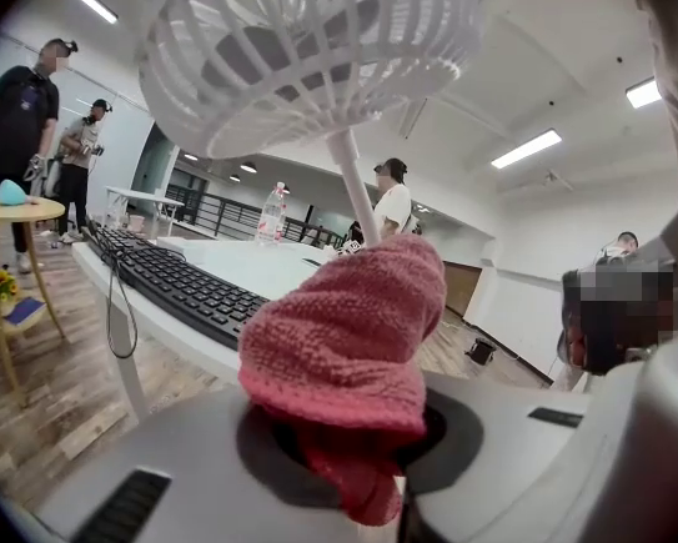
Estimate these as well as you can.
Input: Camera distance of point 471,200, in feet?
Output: 10.4 feet.
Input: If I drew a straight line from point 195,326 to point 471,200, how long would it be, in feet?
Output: 14.5 feet.
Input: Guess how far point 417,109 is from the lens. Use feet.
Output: 7.2 feet.
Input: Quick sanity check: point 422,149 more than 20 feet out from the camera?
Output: Nope.
